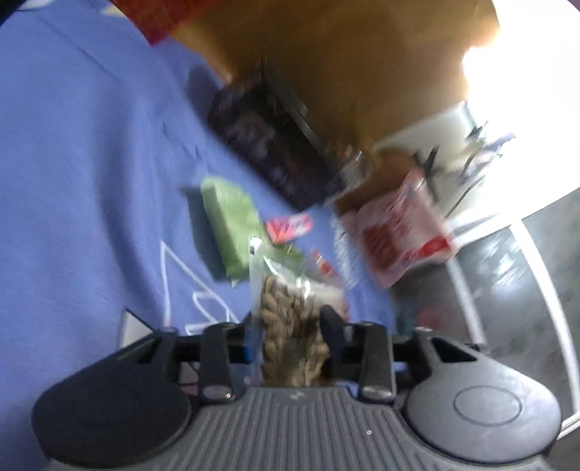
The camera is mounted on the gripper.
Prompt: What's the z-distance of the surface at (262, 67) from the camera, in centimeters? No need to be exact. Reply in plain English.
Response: The z-distance from the camera to the surface at (262, 67) is 27 centimeters.

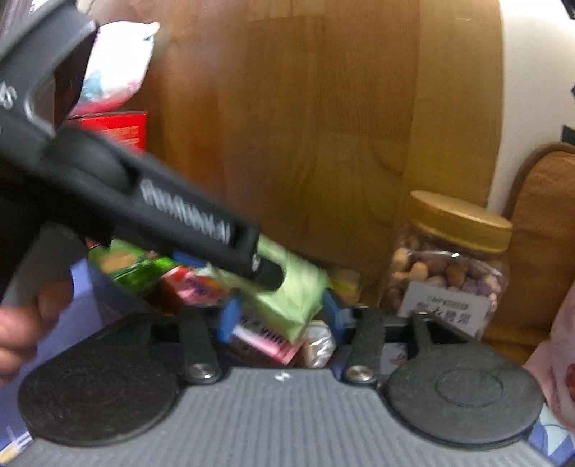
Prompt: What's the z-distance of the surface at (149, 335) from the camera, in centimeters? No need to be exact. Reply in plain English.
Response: The z-distance from the camera to the surface at (149, 335) is 7 centimeters.

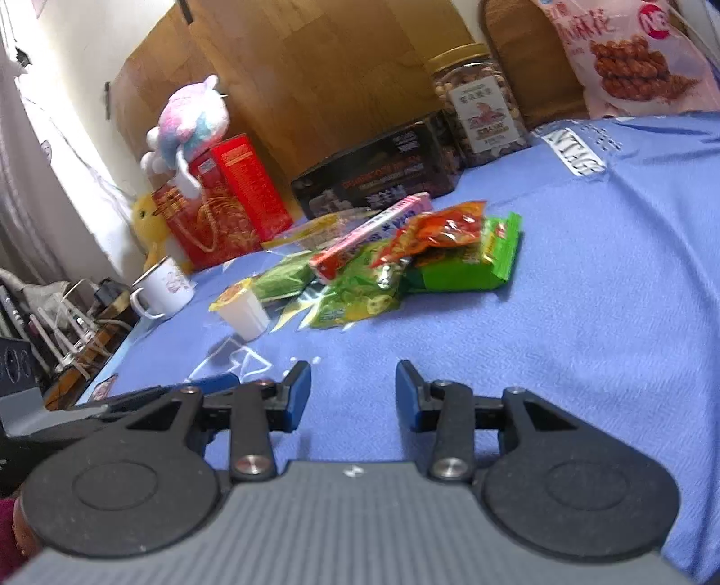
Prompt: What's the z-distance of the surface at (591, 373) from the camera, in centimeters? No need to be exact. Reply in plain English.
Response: The z-distance from the camera to the surface at (591, 373) is 10 centimeters.

